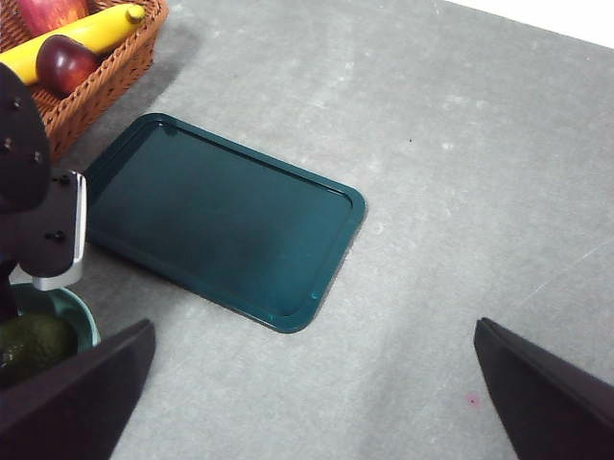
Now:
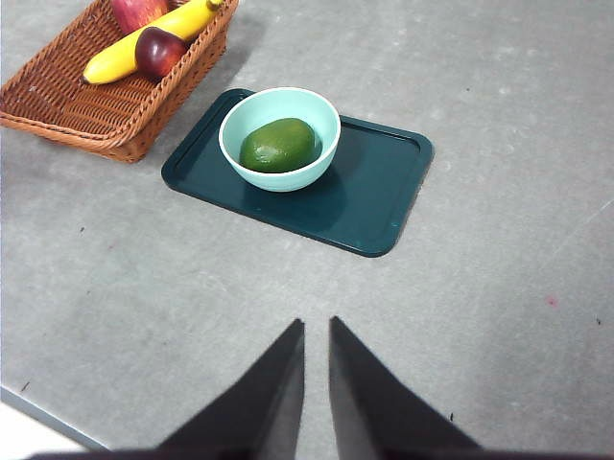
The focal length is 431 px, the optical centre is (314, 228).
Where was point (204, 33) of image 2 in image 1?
[121, 48]
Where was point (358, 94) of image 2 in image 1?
[294, 133]
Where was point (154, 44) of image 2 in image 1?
[60, 55]
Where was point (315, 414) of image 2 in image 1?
out of view
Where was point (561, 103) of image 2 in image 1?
[504, 166]
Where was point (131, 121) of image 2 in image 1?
hidden
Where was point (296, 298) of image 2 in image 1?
[192, 381]
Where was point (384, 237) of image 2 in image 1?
[301, 310]
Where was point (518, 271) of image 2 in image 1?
[441, 361]
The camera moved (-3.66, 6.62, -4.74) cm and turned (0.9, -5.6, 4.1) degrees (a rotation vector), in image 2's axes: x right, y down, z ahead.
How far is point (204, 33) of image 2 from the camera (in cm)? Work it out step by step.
Match in image 1: (121, 48)
Lens distortion: small
With the camera's turn undone = (121, 48) rotated by (-0.9, 5.6, -4.1) degrees = (159, 75)
Parallax in x = 159 - 204 = -45 px
Pixels from centre = 159 - 314 = -155 px
Depth = (focal length * move right - pixels from centre * move ahead) / parallax = (431 * (-3.66) - (-155) * (-4.74)) / (-45) = (-1577.46 - 734.7) / (-45) = -2312.16 / (-45) = 51.4 cm
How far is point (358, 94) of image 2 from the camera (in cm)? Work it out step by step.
Match in image 1: (294, 133)
Lens distortion: small
With the camera's turn undone = (294, 133) rotated by (-0.9, 5.6, -4.1) degrees = (330, 140)
Parallax in y = 140 - 94 = 46 px
Pixels from centre = 140 - 228 = -88 px
Depth = (focal length * move down - pixels from centre * move ahead) / parallax = (431 * 6.62 - (-88) * (-4.74)) / 46 = (2853.22 - 417.12) / 46 = 2436.1 / 46 = 53.0 cm
